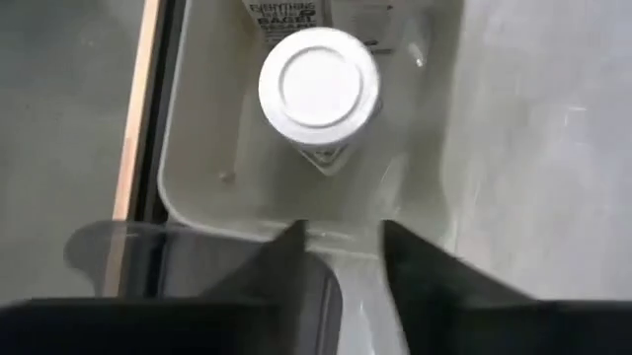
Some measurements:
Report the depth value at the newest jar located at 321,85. 11.0 cm.
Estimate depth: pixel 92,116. 115.8 cm.
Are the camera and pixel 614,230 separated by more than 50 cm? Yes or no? No.
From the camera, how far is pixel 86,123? 115.9 cm.
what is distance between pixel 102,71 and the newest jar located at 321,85 136.4 cm.
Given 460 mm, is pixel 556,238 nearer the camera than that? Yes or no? Yes.
